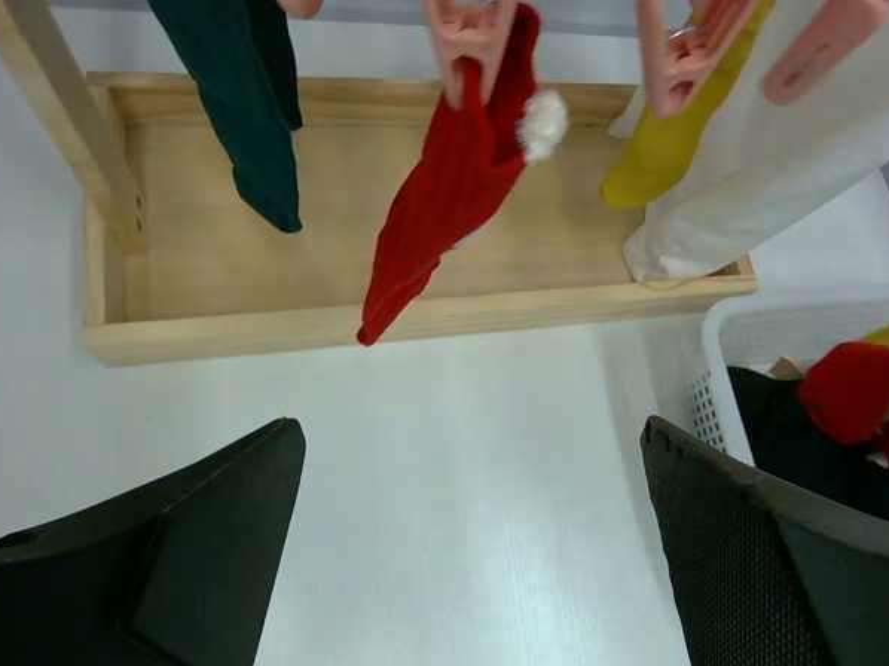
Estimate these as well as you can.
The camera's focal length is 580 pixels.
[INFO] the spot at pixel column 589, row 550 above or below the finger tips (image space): below
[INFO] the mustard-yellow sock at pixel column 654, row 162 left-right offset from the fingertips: right by 13.4 centimeters
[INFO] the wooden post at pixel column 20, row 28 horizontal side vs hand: left
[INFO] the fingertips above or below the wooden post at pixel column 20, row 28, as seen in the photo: below
